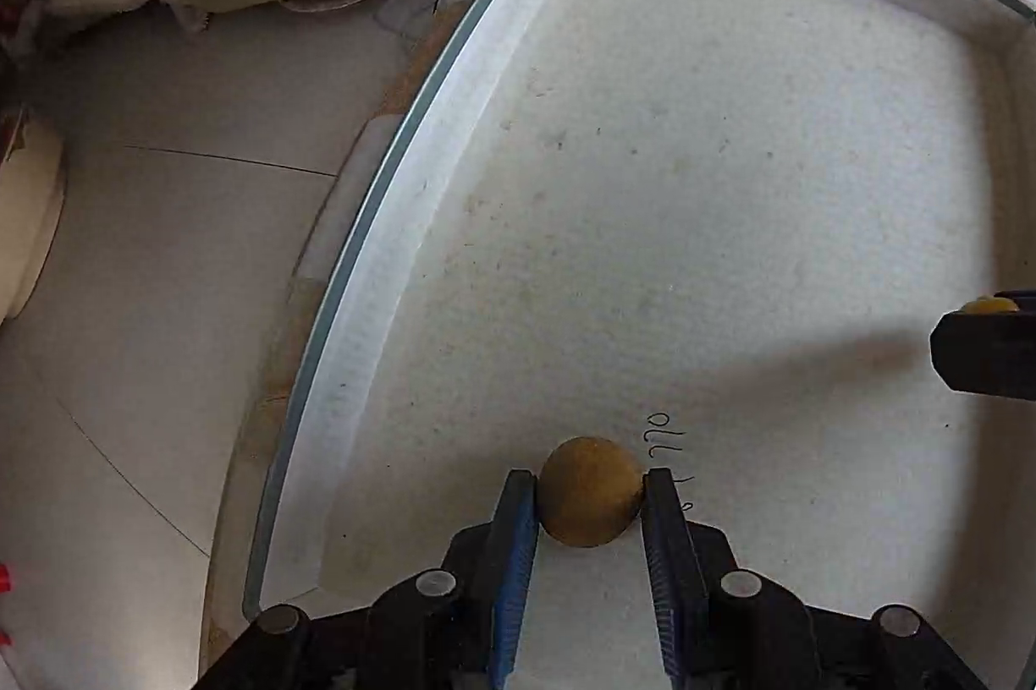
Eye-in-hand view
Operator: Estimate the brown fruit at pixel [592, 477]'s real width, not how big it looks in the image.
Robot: 0.9 inches
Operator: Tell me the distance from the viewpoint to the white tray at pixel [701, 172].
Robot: 6.0 inches
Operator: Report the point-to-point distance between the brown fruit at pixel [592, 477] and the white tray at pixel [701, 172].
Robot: 3.8 inches
